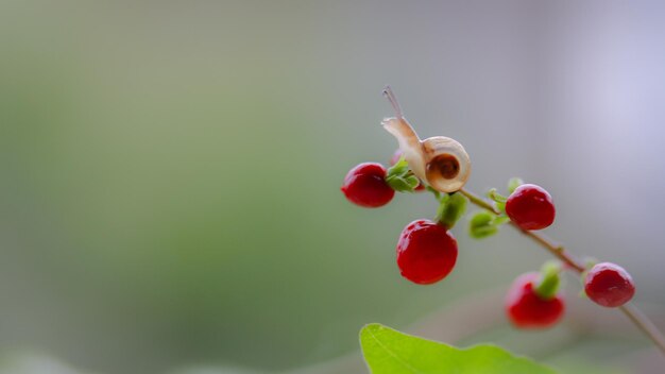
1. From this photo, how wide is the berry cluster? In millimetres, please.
10 millimetres
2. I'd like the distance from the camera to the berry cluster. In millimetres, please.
84 millimetres
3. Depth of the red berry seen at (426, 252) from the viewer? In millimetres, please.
83 millimetres
